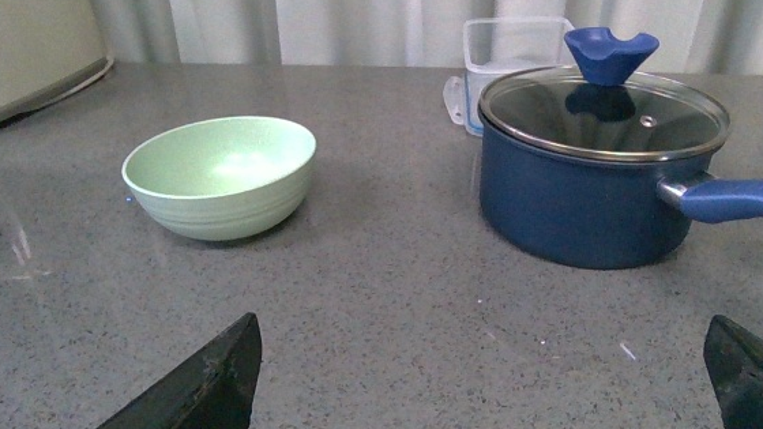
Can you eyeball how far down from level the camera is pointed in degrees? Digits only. 32
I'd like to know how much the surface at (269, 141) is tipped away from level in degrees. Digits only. 72
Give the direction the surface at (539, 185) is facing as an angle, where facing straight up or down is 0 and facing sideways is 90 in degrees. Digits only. 87
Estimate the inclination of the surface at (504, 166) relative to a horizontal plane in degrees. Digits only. 87
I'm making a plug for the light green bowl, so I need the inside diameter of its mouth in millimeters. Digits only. 130
